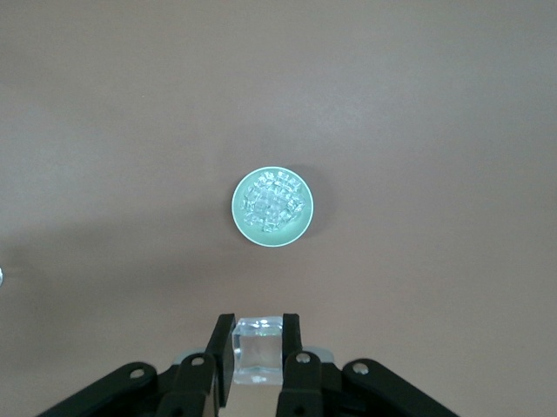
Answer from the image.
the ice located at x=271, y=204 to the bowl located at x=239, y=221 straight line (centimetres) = 6.2
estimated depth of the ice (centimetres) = 58.0
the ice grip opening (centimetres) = 10.5
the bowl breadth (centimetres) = 13.6
